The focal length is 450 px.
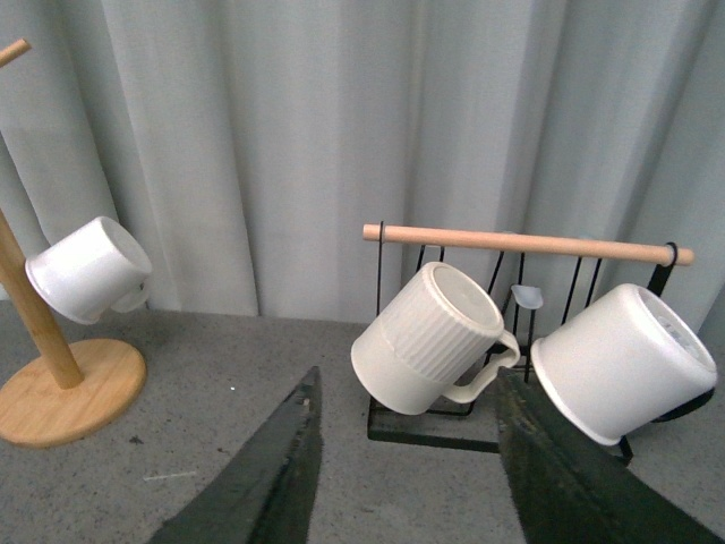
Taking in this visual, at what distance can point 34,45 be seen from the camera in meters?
0.381

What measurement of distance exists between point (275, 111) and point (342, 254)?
157mm

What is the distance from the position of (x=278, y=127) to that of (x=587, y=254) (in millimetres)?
291

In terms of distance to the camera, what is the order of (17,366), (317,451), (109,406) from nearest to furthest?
1. (317,451)
2. (109,406)
3. (17,366)

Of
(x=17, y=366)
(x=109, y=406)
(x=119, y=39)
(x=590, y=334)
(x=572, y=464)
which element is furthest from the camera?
(x=17, y=366)

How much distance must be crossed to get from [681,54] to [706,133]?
0.096 metres

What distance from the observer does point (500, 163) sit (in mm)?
422

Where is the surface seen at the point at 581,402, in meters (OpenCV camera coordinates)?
(0.153, 0.088, 0.314)

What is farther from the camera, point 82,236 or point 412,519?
point 82,236

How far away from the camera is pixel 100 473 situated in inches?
14.49

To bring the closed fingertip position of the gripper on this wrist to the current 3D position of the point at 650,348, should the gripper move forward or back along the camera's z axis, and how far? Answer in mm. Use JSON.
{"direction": "forward", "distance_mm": 183}

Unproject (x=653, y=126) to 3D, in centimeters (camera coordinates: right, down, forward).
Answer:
(25.8, -13.5, 39.8)

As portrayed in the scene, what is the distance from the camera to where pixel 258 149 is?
44.3cm

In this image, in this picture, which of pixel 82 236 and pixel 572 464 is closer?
pixel 572 464

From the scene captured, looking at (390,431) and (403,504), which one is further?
(390,431)

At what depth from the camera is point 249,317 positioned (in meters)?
0.550

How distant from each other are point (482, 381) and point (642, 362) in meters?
0.116

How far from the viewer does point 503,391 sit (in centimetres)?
9.3

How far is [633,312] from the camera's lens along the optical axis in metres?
0.294

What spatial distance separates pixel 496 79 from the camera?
1.259 feet

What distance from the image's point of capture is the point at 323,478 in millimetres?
366

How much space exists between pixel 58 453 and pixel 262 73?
1.233 ft

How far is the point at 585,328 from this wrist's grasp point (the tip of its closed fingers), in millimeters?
265

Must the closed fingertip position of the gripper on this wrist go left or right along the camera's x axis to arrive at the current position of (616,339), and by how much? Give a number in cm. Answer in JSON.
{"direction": "right", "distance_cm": 16.0}

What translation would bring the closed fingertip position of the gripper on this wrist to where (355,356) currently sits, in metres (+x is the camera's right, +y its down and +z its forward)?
(-0.014, 0.039, 0.253)

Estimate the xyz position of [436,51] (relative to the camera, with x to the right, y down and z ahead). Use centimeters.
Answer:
(6.4, -19.9, 39.5)

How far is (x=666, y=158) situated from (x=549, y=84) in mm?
151
